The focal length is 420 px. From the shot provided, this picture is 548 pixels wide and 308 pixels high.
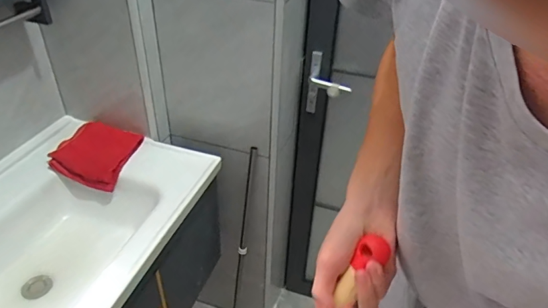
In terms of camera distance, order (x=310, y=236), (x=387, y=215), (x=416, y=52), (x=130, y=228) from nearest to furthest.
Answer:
1. (x=416, y=52)
2. (x=387, y=215)
3. (x=130, y=228)
4. (x=310, y=236)

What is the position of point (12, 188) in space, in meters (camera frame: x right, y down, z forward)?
(-0.589, 0.079, 0.944)

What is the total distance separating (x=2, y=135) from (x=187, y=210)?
1.622 ft

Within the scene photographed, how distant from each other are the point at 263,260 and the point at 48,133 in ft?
2.34

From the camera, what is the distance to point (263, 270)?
135.9cm

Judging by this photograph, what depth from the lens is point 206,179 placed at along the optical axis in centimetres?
99.4

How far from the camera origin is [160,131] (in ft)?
3.61

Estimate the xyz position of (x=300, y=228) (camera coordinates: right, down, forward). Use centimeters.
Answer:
(9.1, 25.2, 142.4)

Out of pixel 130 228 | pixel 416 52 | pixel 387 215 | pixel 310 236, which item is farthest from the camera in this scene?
pixel 310 236

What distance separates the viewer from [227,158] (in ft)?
3.57

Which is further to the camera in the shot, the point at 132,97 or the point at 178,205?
the point at 132,97

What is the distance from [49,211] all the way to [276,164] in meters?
0.56

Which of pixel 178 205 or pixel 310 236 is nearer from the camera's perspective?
pixel 178 205

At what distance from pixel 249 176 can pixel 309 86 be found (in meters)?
0.29

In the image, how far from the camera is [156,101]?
1055mm

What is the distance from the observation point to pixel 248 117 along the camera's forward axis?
1094 mm

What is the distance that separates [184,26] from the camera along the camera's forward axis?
941 millimetres

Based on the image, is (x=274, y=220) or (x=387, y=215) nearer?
(x=387, y=215)

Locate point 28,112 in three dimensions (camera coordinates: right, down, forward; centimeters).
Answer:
(-60.6, -10.2, 103.2)

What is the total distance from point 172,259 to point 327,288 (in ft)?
1.99

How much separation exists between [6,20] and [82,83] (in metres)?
0.23

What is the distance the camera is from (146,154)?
41.66 inches

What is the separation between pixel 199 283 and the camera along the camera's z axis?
114.1 centimetres
